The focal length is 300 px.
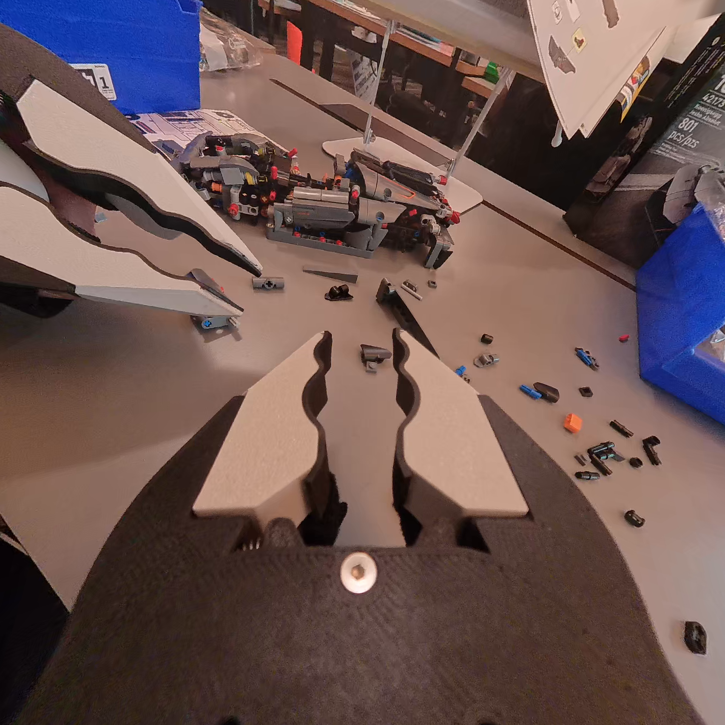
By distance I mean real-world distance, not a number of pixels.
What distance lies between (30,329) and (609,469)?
381 millimetres

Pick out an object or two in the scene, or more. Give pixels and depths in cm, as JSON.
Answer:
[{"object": "half-built model", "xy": [333, 204], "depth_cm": 26.6}, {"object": "table", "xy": [137, 392], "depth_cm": 17.0}]

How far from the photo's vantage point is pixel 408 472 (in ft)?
0.233

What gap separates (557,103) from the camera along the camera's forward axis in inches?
12.30

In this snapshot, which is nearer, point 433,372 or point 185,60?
point 433,372

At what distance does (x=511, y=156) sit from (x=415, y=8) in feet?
2.769

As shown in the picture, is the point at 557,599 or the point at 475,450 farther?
the point at 475,450

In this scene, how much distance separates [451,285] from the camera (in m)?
0.316

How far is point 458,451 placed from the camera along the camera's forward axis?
7.5 cm

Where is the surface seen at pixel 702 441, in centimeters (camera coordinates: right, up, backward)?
(29.7, -6.9, -26.6)

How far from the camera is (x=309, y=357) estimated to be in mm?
110

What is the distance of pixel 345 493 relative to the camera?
0.545 feet

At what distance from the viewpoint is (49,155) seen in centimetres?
11.8

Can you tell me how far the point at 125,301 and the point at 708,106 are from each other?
2.019 feet

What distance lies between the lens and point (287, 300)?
0.799ft

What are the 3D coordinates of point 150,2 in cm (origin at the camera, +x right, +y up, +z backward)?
(-21.3, 36.2, -30.6)

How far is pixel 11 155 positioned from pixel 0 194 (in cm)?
3.1

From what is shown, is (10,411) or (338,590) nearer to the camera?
(338,590)
